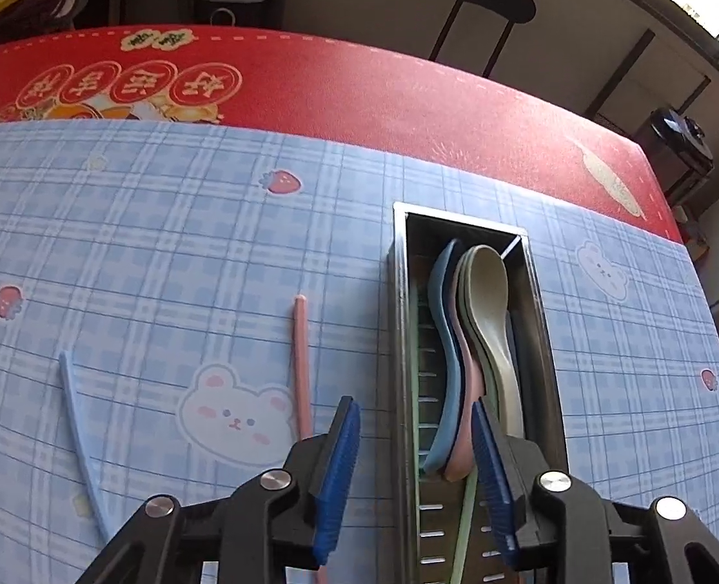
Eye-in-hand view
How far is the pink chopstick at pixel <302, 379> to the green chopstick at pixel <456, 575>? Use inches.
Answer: ~5.6 inches
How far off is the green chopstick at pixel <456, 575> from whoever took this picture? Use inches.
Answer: ~6.8 inches
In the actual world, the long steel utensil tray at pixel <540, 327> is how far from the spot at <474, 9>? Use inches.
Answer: ~42.2 inches
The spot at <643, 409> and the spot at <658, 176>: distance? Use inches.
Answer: ~40.8 inches
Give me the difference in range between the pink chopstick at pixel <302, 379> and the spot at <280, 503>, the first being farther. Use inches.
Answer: ~5.7 inches
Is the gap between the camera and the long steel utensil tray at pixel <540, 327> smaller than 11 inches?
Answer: Yep
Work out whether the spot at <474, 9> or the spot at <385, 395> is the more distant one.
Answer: The spot at <474, 9>
